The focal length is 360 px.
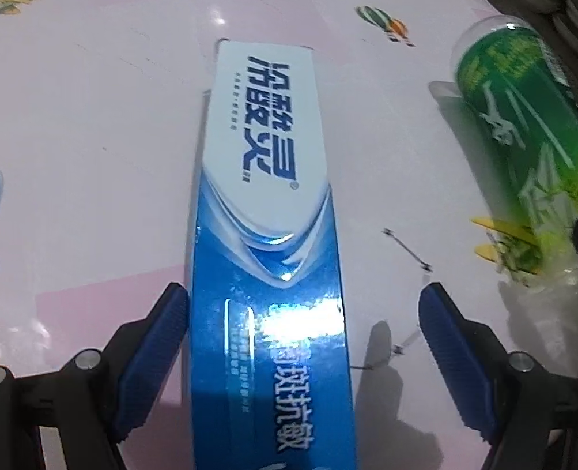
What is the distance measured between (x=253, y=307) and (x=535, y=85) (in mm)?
172

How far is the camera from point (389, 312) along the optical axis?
0.145 metres

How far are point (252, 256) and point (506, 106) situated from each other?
0.153m

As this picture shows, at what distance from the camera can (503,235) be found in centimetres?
17.2

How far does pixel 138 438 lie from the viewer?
10.8cm

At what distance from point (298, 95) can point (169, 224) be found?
0.258 ft

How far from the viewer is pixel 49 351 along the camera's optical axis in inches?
4.48

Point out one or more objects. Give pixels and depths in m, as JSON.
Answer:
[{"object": "pink balloon-print cover", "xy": [98, 89], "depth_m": 0.163}]

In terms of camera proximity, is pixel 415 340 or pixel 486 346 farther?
pixel 415 340

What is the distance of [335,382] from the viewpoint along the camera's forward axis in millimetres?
103

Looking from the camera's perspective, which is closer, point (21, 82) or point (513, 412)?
point (513, 412)

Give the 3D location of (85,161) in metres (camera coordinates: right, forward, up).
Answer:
(-0.097, 0.146, 0.033)

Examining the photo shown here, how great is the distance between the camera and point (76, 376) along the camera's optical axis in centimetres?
6.8

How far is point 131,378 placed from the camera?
0.074 metres

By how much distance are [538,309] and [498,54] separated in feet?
0.471

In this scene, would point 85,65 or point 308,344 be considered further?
point 85,65

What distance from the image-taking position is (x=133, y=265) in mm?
133

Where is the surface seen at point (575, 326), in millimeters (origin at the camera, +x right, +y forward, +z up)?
(173, 159, -62)
